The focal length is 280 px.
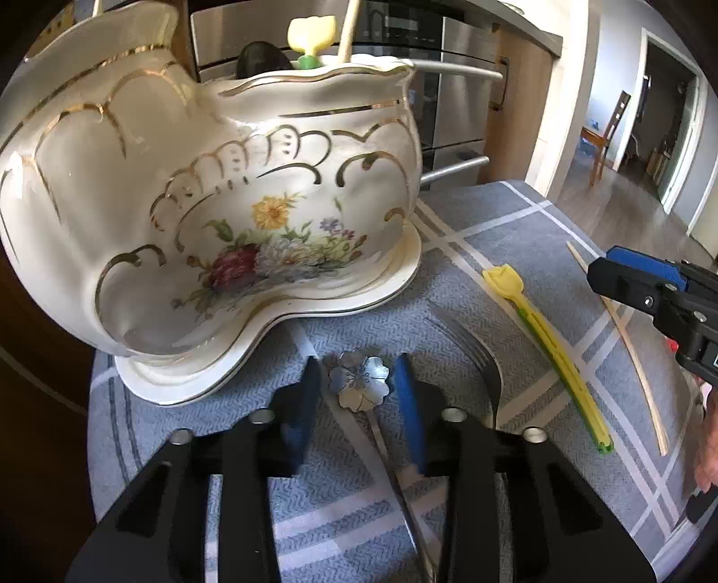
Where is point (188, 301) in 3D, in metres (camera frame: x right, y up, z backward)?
(-0.054, -0.002, -0.075)

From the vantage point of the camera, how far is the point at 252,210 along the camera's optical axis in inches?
2.90

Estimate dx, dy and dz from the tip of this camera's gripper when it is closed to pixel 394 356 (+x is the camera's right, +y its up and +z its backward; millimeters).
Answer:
(18, 5, -3)

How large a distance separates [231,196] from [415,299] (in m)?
0.115

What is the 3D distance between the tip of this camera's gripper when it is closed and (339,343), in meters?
0.017

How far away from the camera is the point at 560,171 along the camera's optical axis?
2.674ft

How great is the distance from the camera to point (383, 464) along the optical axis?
0.101 m

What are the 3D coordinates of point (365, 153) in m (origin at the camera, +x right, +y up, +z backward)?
(0.002, 0.042, -0.074)

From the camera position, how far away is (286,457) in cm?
6.7

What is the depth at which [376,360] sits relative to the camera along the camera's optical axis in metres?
0.126

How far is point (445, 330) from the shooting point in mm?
143

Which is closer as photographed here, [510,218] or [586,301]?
[586,301]

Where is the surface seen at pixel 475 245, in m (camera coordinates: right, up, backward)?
(0.083, 0.037, -0.184)

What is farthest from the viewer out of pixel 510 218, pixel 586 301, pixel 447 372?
pixel 510 218

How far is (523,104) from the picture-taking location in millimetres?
559

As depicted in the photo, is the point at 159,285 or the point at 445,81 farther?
the point at 445,81

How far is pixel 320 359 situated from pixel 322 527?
0.265 feet

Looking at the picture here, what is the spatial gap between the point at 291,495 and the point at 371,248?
10.8 cm

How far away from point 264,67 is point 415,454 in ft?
0.512

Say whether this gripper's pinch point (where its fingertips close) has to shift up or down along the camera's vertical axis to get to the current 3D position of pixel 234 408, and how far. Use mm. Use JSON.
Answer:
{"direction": "down", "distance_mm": 19}

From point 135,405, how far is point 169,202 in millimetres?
130

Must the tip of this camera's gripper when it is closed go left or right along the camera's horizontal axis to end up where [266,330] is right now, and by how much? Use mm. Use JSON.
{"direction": "left", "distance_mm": 42}

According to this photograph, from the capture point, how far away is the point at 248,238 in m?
0.079

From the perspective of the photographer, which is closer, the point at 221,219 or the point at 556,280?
the point at 221,219

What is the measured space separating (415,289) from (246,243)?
0.106 metres

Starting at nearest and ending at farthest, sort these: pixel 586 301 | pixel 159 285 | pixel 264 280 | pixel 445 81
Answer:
1. pixel 159 285
2. pixel 264 280
3. pixel 586 301
4. pixel 445 81

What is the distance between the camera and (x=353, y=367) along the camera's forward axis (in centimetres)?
12.6
